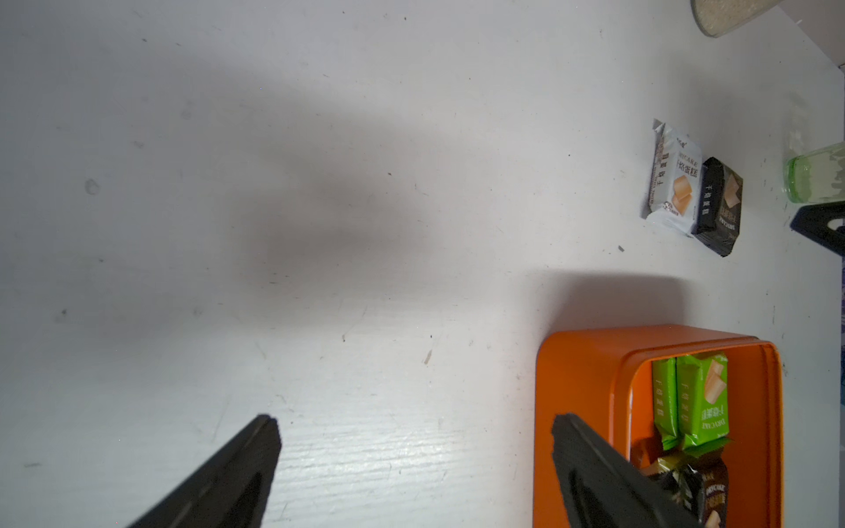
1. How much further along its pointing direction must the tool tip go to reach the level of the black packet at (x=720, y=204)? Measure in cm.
20.9
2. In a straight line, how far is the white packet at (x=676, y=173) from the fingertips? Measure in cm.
29.6
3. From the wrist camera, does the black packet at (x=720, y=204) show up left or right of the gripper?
right
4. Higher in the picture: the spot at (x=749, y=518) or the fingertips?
the fingertips
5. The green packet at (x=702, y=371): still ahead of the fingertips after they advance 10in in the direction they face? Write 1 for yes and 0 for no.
0
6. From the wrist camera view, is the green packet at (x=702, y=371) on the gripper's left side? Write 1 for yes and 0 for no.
0
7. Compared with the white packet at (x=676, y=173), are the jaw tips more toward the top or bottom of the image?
bottom
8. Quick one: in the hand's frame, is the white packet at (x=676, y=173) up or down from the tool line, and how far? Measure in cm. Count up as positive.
3.5
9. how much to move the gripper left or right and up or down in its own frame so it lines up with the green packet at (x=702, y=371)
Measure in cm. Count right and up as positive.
[21.9, -8.7]
